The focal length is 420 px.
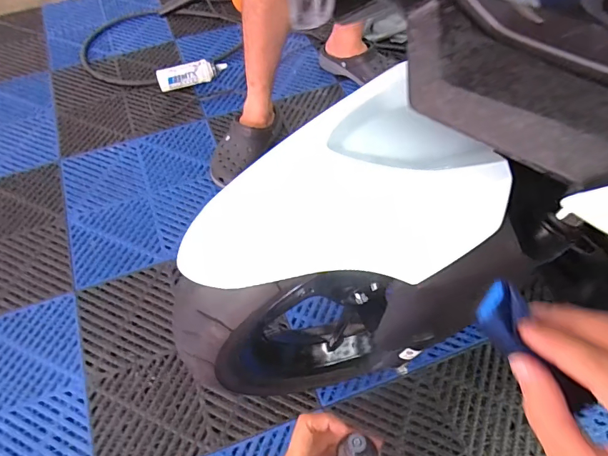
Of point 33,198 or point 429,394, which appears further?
point 33,198

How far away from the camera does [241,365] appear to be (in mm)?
537

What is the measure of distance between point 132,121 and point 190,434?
0.790 metres

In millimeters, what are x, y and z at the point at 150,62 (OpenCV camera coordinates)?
(-456, -489, 1217)

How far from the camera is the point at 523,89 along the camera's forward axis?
0.210 m

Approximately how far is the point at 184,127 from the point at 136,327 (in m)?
0.542

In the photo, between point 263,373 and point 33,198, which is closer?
point 263,373

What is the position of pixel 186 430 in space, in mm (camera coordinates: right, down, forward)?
(-206, 353, 720)

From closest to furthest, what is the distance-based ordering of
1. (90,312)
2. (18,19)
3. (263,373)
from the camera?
(263,373), (90,312), (18,19)

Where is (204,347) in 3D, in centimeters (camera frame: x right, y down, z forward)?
(-10.9, 13.1, 45.4)

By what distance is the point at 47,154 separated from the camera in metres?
1.028

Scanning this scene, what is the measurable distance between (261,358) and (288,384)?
0.141 metres

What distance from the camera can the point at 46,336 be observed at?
2.622 feet

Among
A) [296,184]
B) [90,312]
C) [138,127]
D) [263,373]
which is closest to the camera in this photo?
[296,184]

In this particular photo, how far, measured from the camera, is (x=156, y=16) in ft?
4.341

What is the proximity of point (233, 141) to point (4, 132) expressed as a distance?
61.8 cm

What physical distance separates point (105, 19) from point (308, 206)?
1307 mm

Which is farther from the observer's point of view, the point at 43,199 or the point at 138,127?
the point at 138,127

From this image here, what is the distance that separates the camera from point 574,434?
228 mm

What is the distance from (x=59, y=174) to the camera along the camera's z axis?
1.001 metres

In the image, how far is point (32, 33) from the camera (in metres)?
1.266

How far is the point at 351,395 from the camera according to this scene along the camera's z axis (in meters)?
0.762

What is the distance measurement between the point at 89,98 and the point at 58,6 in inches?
18.07
